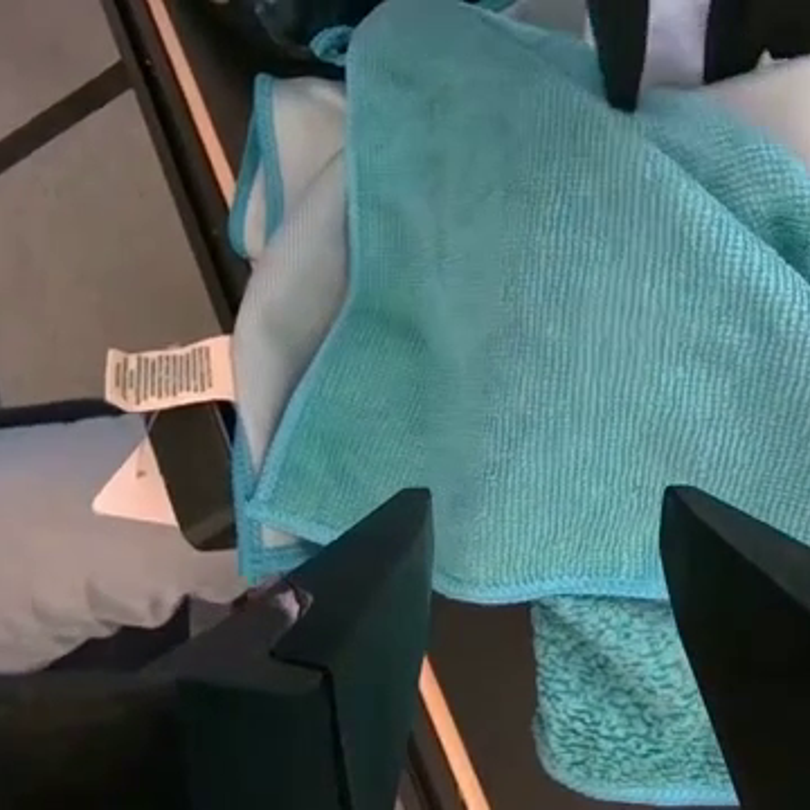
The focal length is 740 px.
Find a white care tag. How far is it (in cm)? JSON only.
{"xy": [167, 379], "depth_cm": 20.3}
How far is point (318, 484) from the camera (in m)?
0.20
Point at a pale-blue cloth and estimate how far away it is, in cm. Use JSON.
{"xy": [592, 349], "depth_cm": 17.8}
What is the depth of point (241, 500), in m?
0.20
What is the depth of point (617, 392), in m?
0.18
